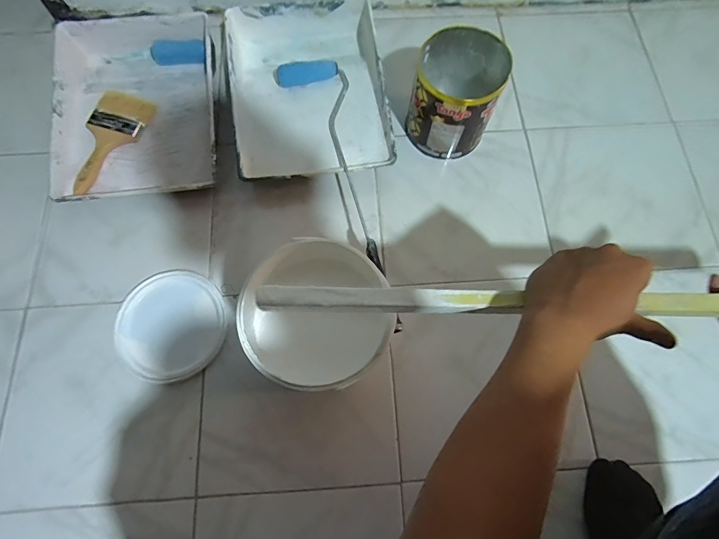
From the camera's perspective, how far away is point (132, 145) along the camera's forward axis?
27.82 inches

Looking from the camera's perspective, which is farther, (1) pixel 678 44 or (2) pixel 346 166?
(1) pixel 678 44

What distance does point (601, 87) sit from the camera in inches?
30.88

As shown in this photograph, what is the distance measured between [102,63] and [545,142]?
94.3cm

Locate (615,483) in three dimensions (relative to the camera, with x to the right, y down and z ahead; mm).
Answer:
(386, 322, 571)

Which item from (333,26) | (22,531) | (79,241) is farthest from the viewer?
(333,26)

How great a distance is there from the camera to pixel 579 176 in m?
0.741

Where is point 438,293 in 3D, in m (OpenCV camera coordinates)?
(0.083, 0.025, 0.396)

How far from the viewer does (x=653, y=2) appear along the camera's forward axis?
87.4cm

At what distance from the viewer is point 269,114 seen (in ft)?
2.390

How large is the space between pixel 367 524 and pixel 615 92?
93.5 centimetres

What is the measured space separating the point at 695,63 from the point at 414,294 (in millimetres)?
914

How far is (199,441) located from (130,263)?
33.0 centimetres

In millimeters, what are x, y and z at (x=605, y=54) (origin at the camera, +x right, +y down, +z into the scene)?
(544, -477, 835)

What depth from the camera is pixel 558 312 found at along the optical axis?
334 millimetres

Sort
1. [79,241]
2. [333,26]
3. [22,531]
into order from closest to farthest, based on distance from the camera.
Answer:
[22,531] < [79,241] < [333,26]

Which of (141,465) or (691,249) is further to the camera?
(691,249)

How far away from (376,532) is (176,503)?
11.64 inches

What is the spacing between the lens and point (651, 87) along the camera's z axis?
2.624 ft

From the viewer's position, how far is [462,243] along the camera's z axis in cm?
68.2

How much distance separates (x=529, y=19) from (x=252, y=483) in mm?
1077

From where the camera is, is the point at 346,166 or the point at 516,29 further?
the point at 516,29

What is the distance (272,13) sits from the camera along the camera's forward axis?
0.770 meters
